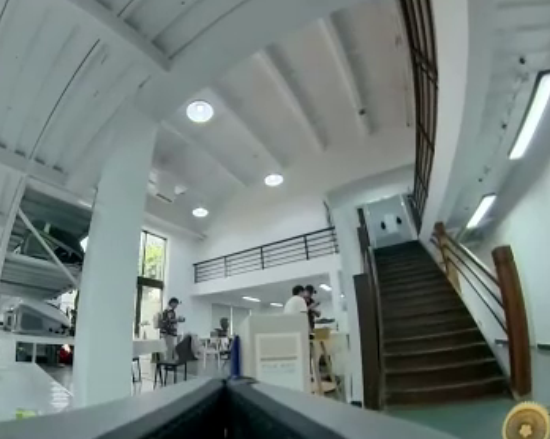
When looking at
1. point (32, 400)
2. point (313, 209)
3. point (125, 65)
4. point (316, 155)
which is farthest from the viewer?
point (316, 155)

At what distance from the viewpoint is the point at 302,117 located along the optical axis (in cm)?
647.8

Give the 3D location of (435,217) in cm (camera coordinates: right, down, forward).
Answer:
(275.6, -10.8, 390.2)

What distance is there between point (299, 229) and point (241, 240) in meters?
1.753

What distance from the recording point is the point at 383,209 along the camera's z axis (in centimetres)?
679.3

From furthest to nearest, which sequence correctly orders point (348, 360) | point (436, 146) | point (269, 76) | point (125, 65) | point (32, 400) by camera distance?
point (269, 76)
point (436, 146)
point (348, 360)
point (125, 65)
point (32, 400)

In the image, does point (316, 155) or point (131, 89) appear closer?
point (131, 89)

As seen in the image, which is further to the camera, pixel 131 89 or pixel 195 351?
pixel 195 351

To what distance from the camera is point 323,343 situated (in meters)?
2.084

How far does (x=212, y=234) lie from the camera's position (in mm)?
7514

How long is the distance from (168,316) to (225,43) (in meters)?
5.045

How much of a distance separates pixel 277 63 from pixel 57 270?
19.390ft

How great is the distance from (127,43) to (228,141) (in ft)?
17.998

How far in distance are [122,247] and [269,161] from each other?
6.660 meters

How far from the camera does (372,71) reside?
217.11 inches

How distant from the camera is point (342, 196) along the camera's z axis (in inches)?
272.08

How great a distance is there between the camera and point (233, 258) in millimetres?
6756

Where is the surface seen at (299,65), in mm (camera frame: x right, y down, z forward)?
(673, -3612, 5343)

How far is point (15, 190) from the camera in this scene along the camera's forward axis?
2.091m

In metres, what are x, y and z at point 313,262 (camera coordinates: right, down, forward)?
(0.980, 1.064, 5.942)

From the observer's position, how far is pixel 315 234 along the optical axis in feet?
20.568

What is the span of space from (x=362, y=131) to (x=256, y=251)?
4.721 m

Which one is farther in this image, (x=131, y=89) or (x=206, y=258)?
(x=206, y=258)
